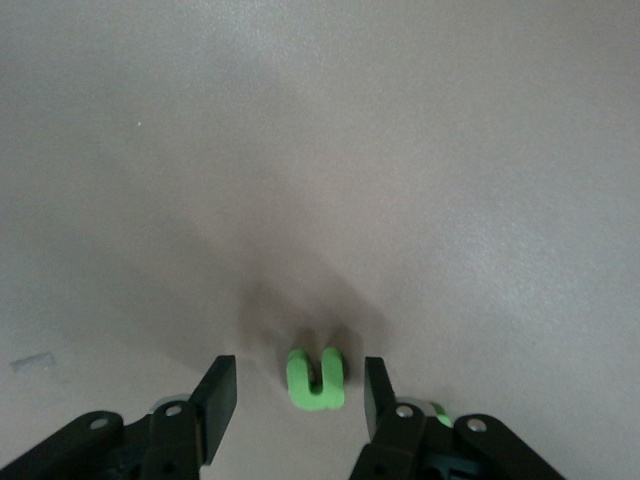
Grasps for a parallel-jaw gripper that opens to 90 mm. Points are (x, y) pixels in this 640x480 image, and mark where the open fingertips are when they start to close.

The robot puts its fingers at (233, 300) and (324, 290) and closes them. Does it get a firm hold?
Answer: No

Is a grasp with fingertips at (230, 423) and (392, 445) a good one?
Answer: No

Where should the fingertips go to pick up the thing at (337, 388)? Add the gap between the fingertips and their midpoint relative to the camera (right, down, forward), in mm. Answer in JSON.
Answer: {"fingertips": [[262, 379], [368, 377]], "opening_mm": 44, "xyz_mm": [-3, 56, 162]}

